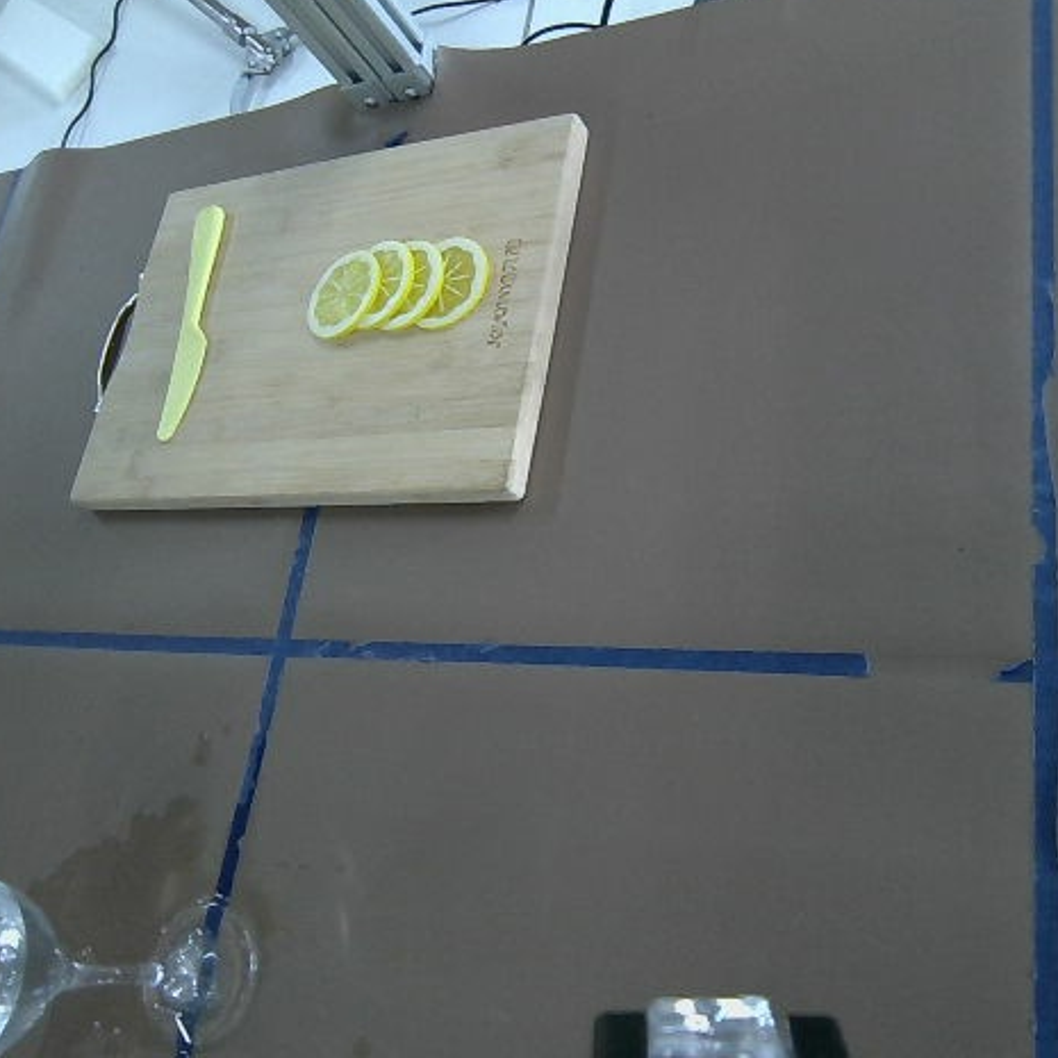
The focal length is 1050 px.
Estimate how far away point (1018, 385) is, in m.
0.469
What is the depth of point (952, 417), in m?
0.476
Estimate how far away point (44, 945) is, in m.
0.421
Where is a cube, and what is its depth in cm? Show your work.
Pixel: (708, 1018)
Endpoints: (647, 1026), (783, 1026)
Size in the image = 783 - 647 = 136 px
Real size ≈ 1.9 cm
Depth = focal length · real size / size in the image = 1050 · 1.9 / 136 = 14.7 cm
